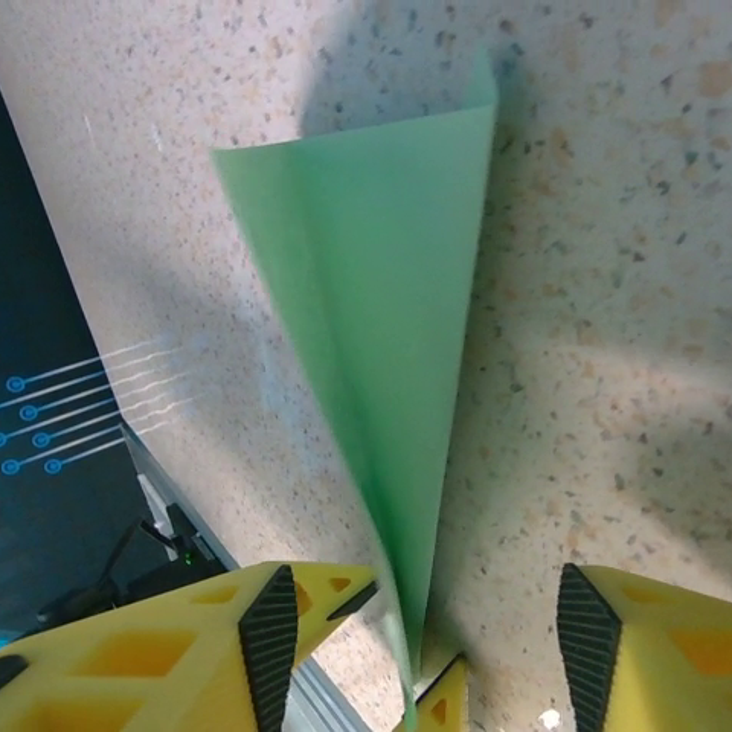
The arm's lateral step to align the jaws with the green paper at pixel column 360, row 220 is 15 millimetres to the left.
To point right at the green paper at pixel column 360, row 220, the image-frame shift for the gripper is up.
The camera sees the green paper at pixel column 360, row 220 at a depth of 133 millimetres.
